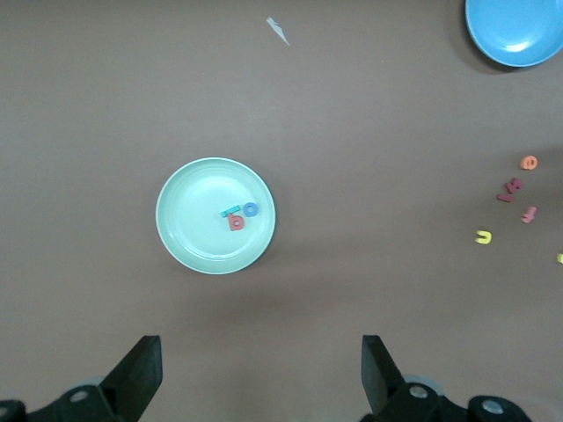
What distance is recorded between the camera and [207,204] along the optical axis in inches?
23.03

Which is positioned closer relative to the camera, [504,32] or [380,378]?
[380,378]

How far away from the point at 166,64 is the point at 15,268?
0.43 meters

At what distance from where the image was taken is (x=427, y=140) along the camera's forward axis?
1.977ft

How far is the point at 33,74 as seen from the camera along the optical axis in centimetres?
54.5

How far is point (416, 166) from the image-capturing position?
1.992 ft

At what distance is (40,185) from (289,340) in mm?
509

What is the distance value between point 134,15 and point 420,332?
2.456 feet

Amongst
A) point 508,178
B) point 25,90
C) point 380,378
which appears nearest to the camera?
point 380,378

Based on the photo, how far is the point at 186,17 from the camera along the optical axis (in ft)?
1.80

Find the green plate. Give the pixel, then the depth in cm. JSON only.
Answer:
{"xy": [189, 237], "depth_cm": 58.7}

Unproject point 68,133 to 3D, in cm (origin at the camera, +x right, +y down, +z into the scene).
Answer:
(-35.8, -13.5, 56.0)

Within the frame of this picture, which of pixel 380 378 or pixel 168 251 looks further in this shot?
pixel 168 251

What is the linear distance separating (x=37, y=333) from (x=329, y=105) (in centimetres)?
65.0

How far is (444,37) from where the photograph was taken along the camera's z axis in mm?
582

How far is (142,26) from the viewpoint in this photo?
547 mm

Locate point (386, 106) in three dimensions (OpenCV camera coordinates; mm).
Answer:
(178, -188, 591)

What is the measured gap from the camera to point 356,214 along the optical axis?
2.004ft
